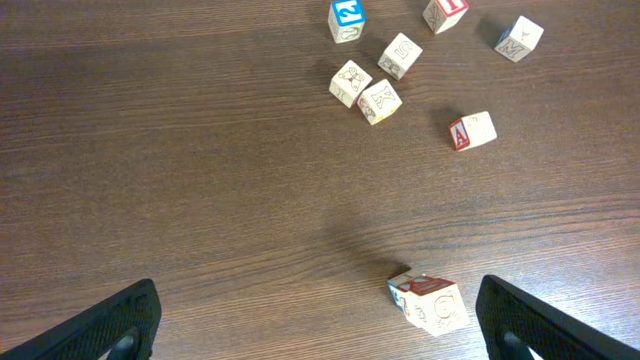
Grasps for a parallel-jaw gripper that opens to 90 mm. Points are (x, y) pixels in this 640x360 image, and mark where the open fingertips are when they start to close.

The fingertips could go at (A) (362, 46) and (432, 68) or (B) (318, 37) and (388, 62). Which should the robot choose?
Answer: A

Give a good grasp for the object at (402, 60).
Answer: [[378, 48], [414, 77]]

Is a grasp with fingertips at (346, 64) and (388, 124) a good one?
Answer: Yes

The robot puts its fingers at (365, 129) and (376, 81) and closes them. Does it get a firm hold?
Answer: Yes

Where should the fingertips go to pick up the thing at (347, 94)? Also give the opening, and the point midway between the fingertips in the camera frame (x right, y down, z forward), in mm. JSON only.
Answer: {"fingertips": [[348, 118], [378, 77]], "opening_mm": 59, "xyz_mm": [46, -90, 351]}

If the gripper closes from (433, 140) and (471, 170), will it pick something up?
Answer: No

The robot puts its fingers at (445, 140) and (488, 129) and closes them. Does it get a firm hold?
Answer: Yes

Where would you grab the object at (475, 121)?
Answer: [[435, 135], [495, 126]]

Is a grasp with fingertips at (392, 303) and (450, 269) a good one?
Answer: Yes

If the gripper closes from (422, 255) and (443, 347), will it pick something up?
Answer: Yes

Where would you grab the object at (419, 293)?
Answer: [[385, 311], [466, 291]]

